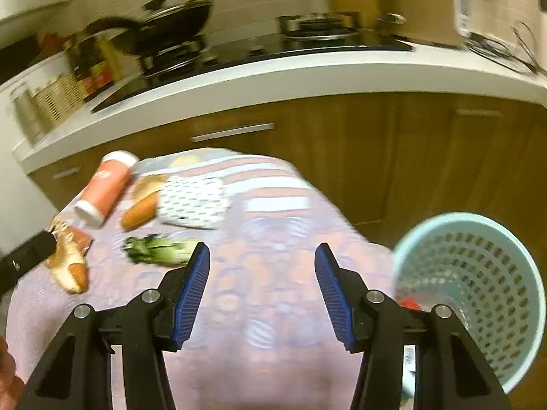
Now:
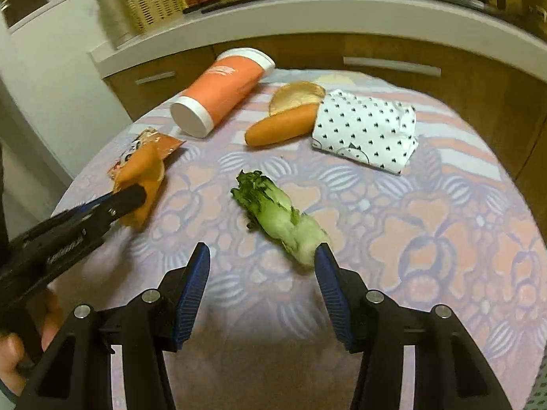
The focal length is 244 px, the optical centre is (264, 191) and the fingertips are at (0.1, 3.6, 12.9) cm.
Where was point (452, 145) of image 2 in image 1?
[259, 194]
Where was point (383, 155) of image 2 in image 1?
[201, 218]
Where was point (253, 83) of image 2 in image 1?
[125, 179]
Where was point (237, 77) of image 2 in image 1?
[113, 177]
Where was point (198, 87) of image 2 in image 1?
[89, 190]
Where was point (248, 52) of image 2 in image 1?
[119, 155]
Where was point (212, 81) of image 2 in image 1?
[97, 184]
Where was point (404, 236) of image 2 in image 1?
[214, 270]
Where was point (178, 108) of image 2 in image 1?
[78, 210]
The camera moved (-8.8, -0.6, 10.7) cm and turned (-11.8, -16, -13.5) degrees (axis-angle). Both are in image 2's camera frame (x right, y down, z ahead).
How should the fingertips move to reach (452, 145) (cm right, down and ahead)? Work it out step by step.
Same point in image 1: (259, 194)
Lens distortion: too large to triangulate
Depth: about 16.5 cm
Right of the camera: about 16.6 cm
Down from the camera: about -4.1 cm
From the fingertips = (right, down, depth) - fingertips = (16.6, -4.1, 16.5) - (0.1, 3.6, 12.9) = (16.5, -7.7, 3.6) cm
Between the fingers? no
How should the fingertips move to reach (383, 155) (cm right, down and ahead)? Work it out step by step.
Same point in image 1: (201, 218)
Lens distortion: too large to triangulate
Depth: about 17.4 cm
Right of the camera: about 9.3 cm
Down from the camera: about -2.9 cm
From the fingertips = (right, down, depth) - fingertips = (9.3, -2.9, 17.4) - (0.1, 3.6, 12.9) = (9.2, -6.5, 4.5) cm
Between the fingers? no
